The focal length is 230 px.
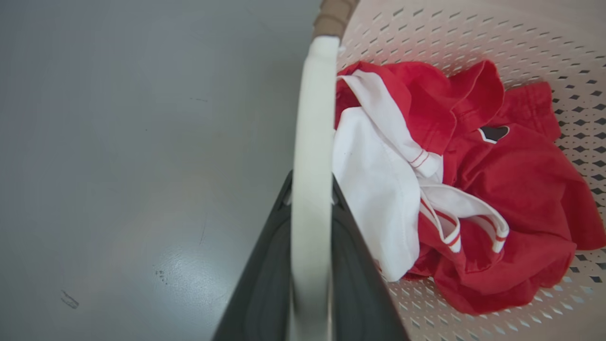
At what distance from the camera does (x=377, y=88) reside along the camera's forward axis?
0.151 m

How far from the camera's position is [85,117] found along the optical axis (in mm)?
258

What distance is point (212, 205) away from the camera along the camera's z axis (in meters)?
0.233

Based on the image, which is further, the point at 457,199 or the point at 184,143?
the point at 184,143

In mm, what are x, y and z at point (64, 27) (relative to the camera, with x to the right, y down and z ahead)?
(-308, -176, 279)

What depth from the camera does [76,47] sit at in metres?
0.275

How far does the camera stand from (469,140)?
197 millimetres

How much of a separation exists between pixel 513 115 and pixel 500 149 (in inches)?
1.51

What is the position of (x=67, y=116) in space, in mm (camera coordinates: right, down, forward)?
(-279, -55, 262)

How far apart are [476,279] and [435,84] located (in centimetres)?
15.1

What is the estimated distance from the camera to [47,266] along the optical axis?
0.222 m

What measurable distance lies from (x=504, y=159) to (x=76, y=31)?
1.627 feet

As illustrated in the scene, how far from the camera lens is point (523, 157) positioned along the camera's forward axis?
187mm

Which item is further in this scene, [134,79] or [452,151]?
[134,79]

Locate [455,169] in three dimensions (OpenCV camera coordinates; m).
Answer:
(0.131, 0.005, 0.195)

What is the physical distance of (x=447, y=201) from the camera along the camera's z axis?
162mm

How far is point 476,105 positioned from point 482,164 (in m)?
0.051

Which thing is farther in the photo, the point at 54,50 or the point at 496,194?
the point at 54,50

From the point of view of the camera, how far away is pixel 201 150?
0.236 metres

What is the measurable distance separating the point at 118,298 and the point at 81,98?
23.1 cm

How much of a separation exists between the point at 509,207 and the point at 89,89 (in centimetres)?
45.0
